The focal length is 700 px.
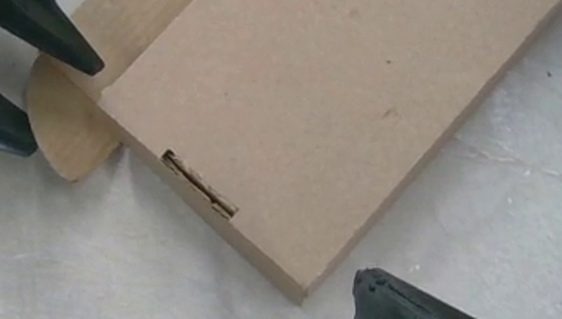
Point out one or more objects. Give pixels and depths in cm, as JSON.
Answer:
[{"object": "box", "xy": [375, 7], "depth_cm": 23.0}]

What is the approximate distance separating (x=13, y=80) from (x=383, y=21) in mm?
155

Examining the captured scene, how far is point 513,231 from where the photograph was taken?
0.26 metres

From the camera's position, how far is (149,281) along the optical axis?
25.9 centimetres

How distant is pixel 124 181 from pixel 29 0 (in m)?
0.08

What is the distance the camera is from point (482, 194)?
0.871 feet

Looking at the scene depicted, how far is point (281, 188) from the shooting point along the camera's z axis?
0.21 m

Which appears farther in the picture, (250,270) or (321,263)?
(250,270)

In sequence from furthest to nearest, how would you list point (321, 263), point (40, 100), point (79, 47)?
point (40, 100) → point (79, 47) → point (321, 263)

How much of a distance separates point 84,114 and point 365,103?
0.11 meters

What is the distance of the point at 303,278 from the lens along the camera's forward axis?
0.21 m

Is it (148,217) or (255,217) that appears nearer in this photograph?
(255,217)

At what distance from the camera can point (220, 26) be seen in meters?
0.23

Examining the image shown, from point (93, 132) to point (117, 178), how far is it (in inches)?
0.90

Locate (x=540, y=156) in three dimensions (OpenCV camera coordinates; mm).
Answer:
(92, -1, 269)

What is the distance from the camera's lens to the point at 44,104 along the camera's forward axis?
25.1 cm

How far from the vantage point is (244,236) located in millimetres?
215

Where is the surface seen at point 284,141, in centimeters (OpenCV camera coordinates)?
(0.0, -0.6, 21.9)
